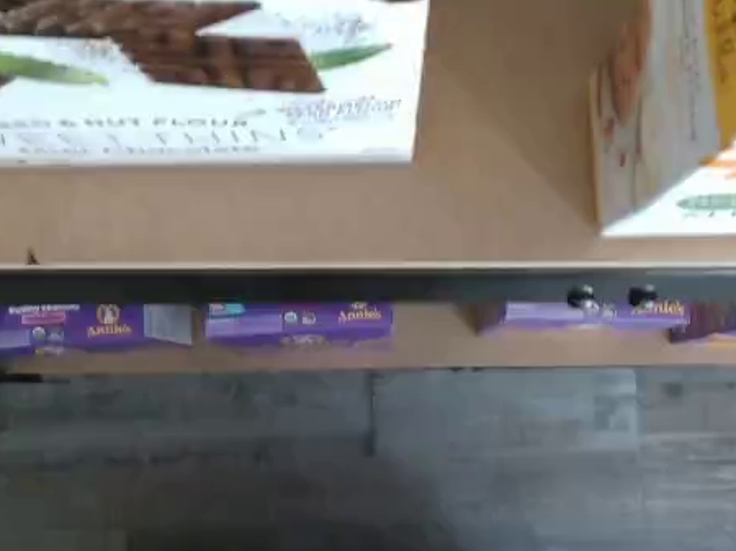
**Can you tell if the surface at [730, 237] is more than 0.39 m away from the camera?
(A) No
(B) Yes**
(A)

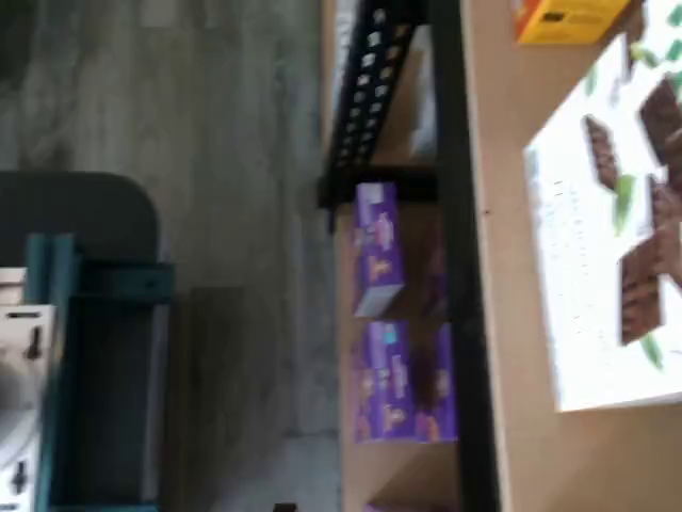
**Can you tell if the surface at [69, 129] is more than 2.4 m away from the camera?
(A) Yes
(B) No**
(B)

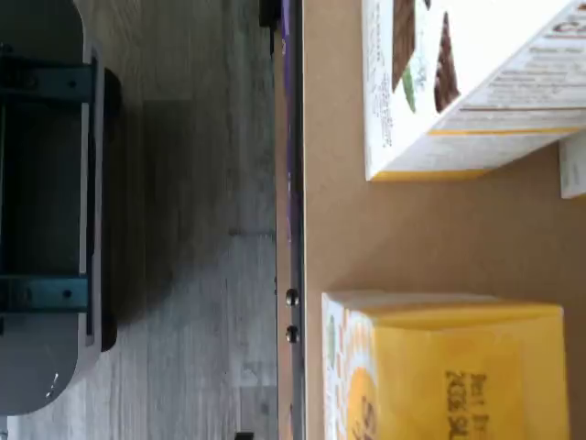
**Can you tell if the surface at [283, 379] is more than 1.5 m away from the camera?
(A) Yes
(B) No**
(B)

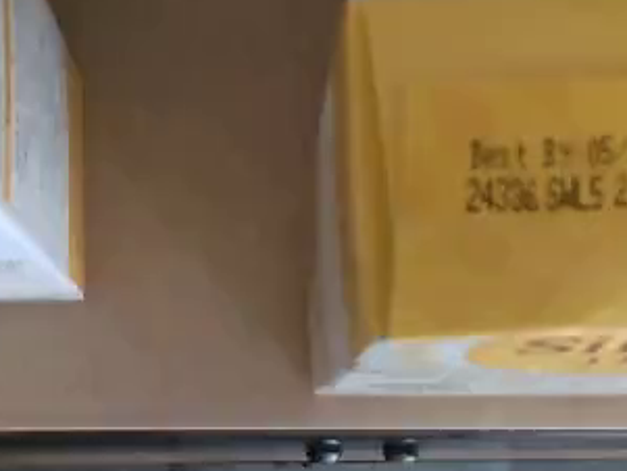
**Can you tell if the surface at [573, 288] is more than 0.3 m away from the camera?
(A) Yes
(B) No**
(B)

